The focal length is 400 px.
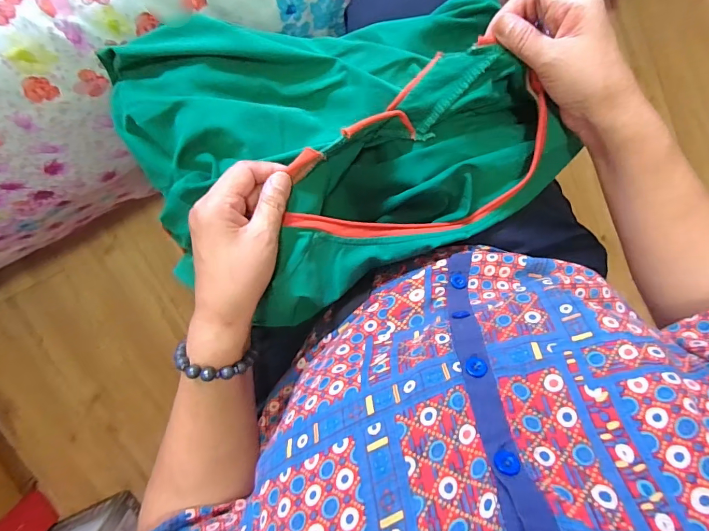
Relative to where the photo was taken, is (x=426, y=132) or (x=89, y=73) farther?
(x=89, y=73)

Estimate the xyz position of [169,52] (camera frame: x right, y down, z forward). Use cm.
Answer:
(-15.3, -17.9, 33.7)

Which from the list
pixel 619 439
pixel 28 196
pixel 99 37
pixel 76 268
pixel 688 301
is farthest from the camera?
pixel 76 268

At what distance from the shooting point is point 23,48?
36.6cm

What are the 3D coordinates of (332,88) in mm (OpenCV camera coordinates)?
(-18, -158, 351)

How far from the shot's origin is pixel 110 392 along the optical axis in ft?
3.160

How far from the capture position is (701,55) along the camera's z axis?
790 millimetres

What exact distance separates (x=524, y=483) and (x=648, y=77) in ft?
3.012

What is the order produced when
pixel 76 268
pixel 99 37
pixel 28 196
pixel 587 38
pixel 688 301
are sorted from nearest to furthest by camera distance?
pixel 587 38 → pixel 688 301 → pixel 99 37 → pixel 28 196 → pixel 76 268

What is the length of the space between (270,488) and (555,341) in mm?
191

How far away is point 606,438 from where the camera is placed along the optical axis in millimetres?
192

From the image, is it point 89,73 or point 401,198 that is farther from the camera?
point 89,73

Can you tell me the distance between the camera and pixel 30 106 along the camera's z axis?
0.404 meters

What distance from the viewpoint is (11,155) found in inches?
17.27

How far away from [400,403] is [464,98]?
9.52 inches

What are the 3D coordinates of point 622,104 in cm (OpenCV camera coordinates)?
(19.2, -11.5, 26.7)

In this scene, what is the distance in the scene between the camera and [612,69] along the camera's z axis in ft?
0.854

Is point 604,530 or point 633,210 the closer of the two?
point 604,530

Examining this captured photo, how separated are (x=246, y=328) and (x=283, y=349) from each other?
120mm

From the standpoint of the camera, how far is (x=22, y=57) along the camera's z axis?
371mm

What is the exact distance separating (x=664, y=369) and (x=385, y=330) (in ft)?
0.573

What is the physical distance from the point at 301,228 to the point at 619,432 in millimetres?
244

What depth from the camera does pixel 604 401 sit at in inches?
8.06
